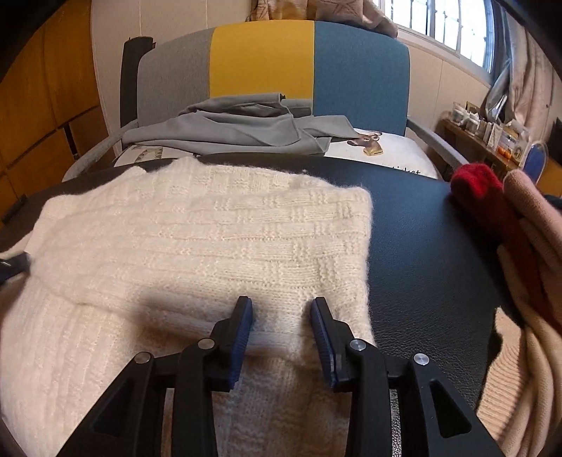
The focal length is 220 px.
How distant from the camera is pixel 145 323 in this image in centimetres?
10.9

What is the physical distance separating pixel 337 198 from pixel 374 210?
0.233ft

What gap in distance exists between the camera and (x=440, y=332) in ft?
0.396

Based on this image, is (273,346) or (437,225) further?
(437,225)

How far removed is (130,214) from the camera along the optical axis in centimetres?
17.3

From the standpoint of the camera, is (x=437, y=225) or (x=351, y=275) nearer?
(x=351, y=275)

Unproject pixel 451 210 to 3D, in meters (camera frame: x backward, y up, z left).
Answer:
(-0.223, 0.049, -0.233)

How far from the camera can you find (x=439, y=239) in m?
0.185

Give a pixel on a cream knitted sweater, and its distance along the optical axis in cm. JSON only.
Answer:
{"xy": [197, 239], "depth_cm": 15.3}

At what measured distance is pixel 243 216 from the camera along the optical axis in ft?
0.548

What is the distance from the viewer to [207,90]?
61.1cm

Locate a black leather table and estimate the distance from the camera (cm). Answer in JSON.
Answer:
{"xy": [422, 246], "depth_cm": 17.9}

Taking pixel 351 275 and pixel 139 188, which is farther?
pixel 139 188

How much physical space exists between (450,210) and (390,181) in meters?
0.096

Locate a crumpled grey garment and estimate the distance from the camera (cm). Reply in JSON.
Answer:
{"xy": [239, 130], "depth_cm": 52.6}

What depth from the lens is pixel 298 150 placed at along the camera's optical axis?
47.5 centimetres

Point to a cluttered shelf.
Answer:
(492, 130)

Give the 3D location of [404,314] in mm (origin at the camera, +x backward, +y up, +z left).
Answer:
(-134, -51, -92)

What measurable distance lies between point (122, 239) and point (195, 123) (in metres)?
0.545

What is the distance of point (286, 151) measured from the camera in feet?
1.568

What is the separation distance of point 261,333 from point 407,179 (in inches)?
11.44
